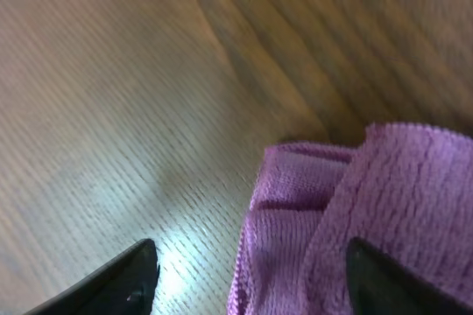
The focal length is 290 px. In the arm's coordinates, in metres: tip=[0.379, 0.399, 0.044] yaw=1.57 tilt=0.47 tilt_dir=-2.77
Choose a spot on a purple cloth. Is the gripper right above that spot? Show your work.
Purple cloth: at (424, 192)
Spot straight below the gripper: (256, 242)
Offset right in the image ≈ 0.063 m
Offset up in the image ≈ 0.022 m
Image right, in the arm's axes = (cos(yaw), sin(yaw)) = (cos(1.57), sin(1.57)) = (0.001, 1.000)
Image up, in the arm's axes = (-sin(yaw), cos(yaw)) = (-1.000, 0.001)
Move = offset right · image right + offset up · image up = 0.063 · (0.001, 1.000) + 0.022 · (-1.000, 0.001) = (-0.022, 0.063) m
New position = tip + move = (0.379, 0.399) + (-0.022, 0.063) = (0.357, 0.462) m
Length of the move = √((-0.022)² + 0.063²) = 0.067 m
Lined up (within 0.02 m)? 0.067 ≥ 0.02, so no
